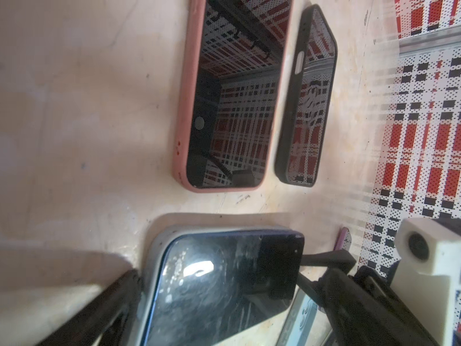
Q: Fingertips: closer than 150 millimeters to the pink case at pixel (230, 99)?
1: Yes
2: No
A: 1
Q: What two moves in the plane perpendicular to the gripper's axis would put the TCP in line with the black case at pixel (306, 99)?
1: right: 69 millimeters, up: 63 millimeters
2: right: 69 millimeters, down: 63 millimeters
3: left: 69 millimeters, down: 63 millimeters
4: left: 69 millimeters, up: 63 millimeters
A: 1
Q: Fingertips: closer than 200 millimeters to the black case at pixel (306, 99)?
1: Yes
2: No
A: 1
